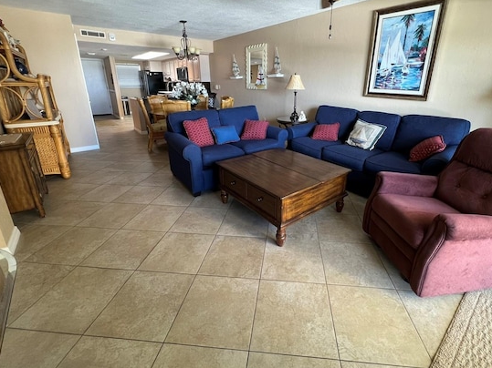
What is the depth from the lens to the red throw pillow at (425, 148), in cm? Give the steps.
Opposite edges: (408, 159), (445, 142)
Actual span across the view ~ 42.3 cm
Apparent span = sqrt((445 - 408)**2 + (159 - 142)**2) = 41 px
Focal length ~ 230 px
Distance = focal length * actual span / apparent span = 230 * 42.3 / 41 = 237.3 cm
